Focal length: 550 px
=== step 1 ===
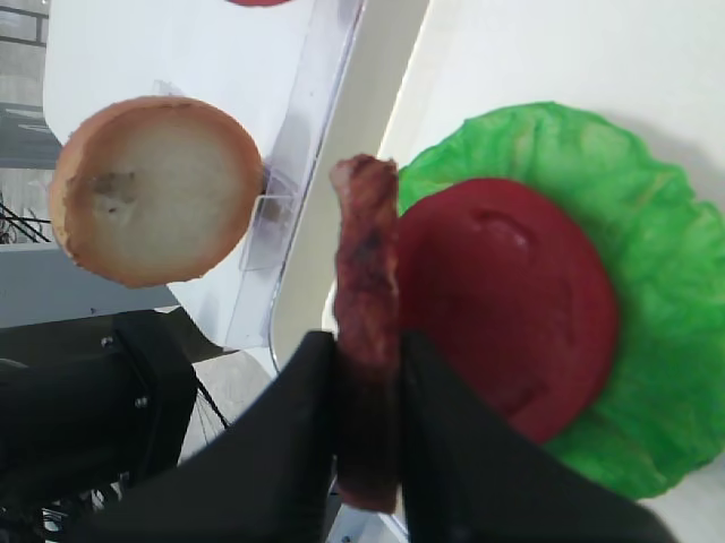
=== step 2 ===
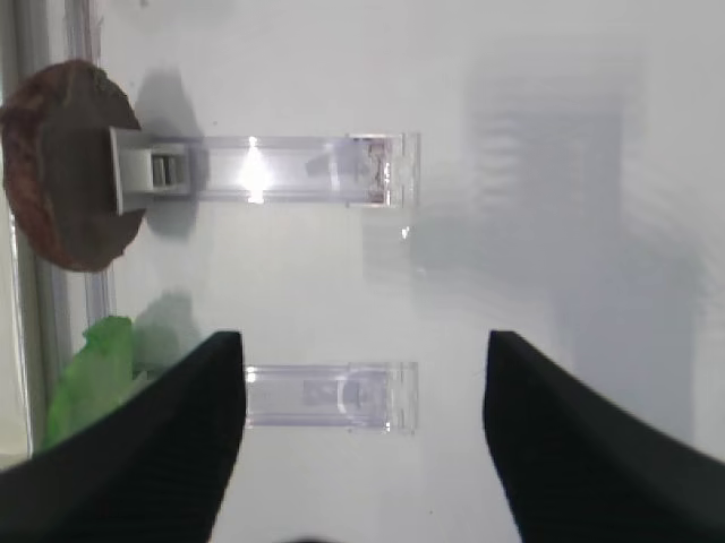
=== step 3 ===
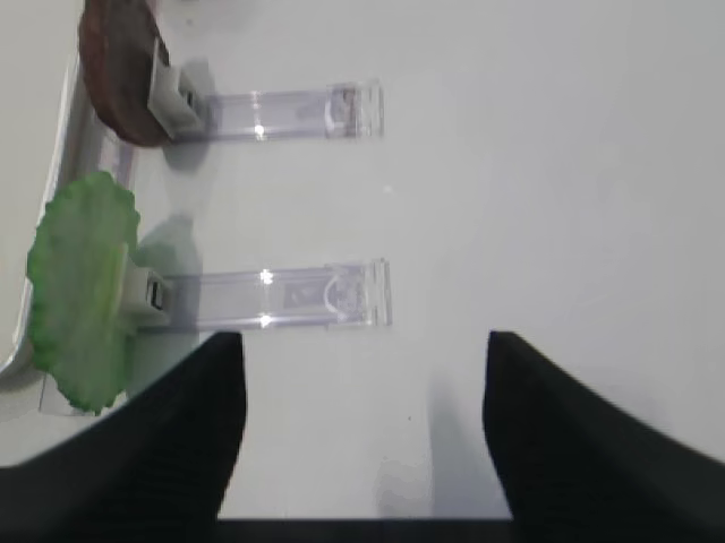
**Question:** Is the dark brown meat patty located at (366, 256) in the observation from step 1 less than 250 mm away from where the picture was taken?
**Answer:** yep

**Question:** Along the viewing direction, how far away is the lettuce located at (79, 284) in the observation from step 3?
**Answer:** 257 mm

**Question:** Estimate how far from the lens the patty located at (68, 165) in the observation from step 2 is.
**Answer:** 214 mm

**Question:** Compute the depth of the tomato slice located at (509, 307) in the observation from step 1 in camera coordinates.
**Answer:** 156 mm

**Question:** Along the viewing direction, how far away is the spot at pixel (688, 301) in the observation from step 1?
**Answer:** 132 mm

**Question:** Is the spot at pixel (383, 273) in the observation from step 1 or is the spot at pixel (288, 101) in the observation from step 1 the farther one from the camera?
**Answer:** the spot at pixel (288, 101) in the observation from step 1

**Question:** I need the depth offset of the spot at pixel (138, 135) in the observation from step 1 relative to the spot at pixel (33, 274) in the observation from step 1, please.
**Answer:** -596 mm

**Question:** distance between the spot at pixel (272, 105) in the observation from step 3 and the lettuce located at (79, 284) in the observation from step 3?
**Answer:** 178 mm

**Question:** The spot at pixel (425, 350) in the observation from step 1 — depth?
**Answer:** 107 mm

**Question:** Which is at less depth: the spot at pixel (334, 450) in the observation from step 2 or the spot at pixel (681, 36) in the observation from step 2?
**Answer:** the spot at pixel (681, 36) in the observation from step 2

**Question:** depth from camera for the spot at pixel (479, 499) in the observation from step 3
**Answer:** 281 mm

